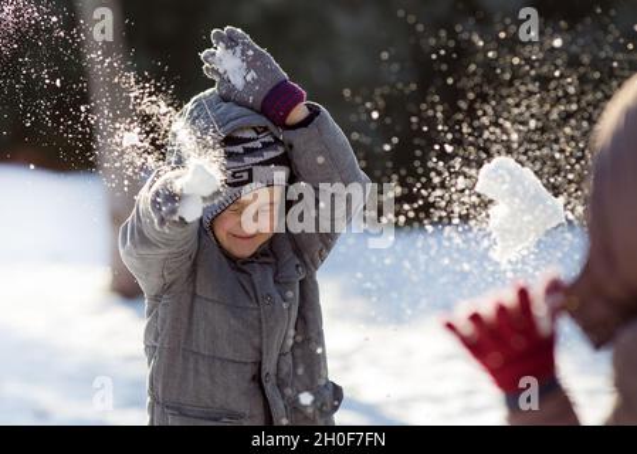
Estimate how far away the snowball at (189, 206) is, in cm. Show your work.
Opposite edges: (190, 194), (190, 222)
Actual size ≈ 4.2 cm
Size in pixels = 222 - 194 = 28 px
Focal length ≈ 2590 px
Depth = focal length × actual size / size in pixels = 2590 × 4.2 / 28 = 388.5 cm
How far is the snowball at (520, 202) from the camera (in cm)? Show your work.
Opposite edges: (482, 166), (537, 240)
Actual size ≈ 13.8 cm
Size in pixels = √((537 - 482)² + (240 - 166)²) = 92 px
Depth = focal length × actual size / size in pixels = 2590 × 13.8 / 92 = 388.5 cm
